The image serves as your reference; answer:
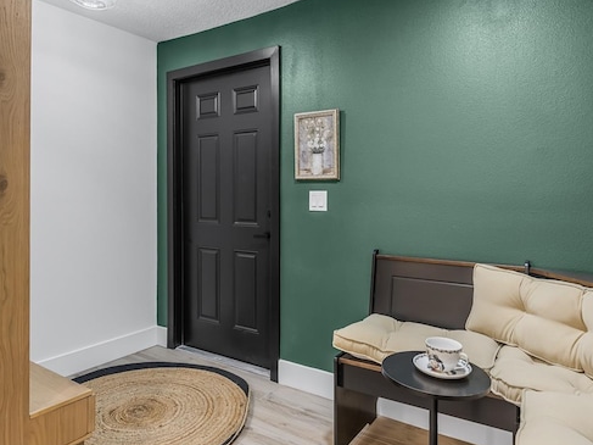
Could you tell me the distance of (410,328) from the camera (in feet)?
6.99

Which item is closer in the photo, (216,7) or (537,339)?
(537,339)

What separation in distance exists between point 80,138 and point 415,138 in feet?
7.83

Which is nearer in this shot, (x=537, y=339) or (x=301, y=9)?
(x=537, y=339)

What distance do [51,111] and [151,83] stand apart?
0.89 m

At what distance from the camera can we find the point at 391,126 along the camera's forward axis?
2.42 meters

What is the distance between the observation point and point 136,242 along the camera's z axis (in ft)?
11.3

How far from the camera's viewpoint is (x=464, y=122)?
2.19 meters

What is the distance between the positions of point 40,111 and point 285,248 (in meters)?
1.92

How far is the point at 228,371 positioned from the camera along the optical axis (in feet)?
10.0

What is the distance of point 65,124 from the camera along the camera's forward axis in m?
2.93

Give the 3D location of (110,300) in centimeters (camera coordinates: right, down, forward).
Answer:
(-147, 61, 327)

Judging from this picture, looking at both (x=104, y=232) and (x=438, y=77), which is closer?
(x=438, y=77)

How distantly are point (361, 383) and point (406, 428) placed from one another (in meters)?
0.60

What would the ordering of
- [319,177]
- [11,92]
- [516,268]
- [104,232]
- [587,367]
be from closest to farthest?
[11,92]
[587,367]
[516,268]
[319,177]
[104,232]

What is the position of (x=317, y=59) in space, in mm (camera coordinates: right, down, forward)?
(138, -1082, 2667)

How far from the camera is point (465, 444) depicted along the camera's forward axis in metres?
2.16

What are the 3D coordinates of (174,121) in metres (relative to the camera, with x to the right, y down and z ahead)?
(-1.03, -0.86, 3.43)

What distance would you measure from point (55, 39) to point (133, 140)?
0.87 meters

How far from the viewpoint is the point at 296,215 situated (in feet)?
9.25

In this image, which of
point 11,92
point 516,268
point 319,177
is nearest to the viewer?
point 11,92

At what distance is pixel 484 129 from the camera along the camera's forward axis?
2.14 meters

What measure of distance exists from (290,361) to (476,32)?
7.64ft
